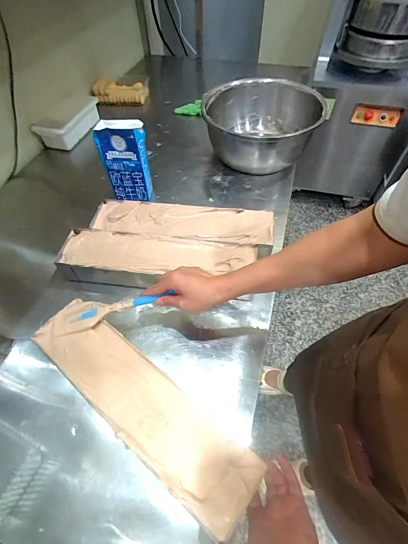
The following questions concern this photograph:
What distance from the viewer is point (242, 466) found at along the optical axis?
356 mm

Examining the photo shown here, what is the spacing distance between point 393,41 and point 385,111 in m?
0.29

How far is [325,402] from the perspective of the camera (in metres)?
0.48

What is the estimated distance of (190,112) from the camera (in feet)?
3.35

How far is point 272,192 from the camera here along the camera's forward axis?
0.76 metres

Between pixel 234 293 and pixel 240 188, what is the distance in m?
0.45

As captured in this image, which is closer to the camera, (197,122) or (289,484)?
(289,484)

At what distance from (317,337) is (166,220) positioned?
105.6cm

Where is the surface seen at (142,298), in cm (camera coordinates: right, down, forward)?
(-10.6, 4.5, 47.9)

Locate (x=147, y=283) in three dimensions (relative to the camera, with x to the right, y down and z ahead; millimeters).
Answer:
(-118, 24, 577)

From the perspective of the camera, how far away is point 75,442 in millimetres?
435

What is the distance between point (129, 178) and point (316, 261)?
0.52 meters

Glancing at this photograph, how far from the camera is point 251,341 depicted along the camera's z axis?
0.52 metres

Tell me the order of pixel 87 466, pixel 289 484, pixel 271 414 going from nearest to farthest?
1. pixel 289 484
2. pixel 87 466
3. pixel 271 414

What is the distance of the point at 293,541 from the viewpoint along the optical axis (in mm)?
299

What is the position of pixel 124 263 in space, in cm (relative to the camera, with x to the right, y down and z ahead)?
(-15.9, -1.7, 55.6)

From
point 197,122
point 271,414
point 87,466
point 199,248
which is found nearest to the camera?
point 87,466

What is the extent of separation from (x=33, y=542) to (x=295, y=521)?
1.104 ft

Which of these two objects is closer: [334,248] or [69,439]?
[334,248]

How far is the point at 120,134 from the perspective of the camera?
24.35 inches

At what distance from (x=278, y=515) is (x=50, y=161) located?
1049mm

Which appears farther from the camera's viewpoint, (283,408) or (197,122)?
(283,408)

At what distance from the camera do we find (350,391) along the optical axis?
1.275ft
